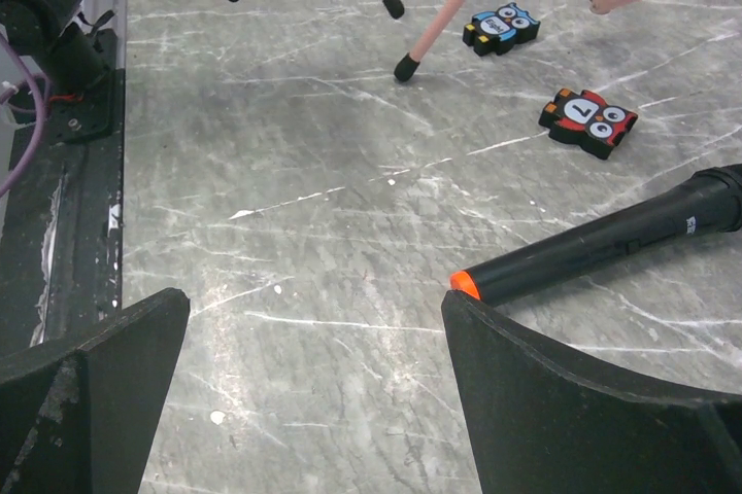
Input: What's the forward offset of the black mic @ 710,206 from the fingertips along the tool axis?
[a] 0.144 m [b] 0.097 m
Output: [a] 0.144 m
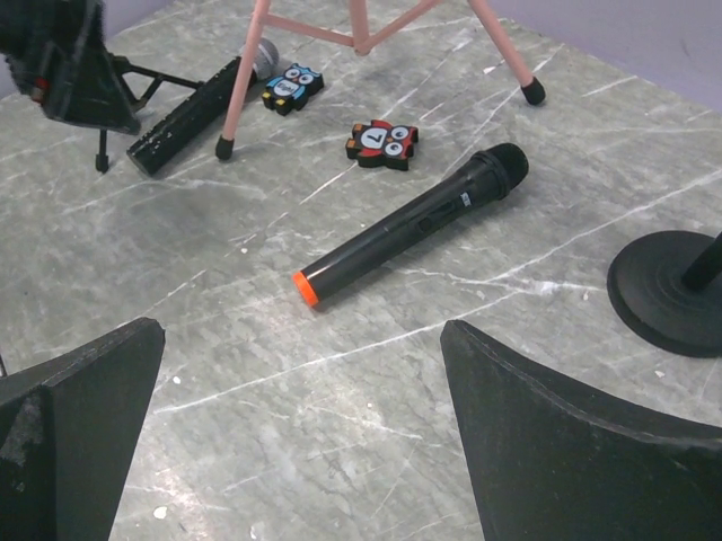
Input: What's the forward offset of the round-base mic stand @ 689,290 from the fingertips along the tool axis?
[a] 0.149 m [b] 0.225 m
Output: [a] 0.149 m
